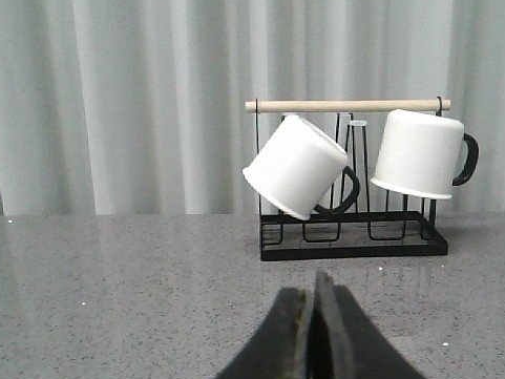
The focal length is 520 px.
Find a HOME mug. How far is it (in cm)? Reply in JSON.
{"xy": [293, 171], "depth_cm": 54.9}
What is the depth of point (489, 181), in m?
0.792
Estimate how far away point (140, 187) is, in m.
0.775
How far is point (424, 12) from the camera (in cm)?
70.3
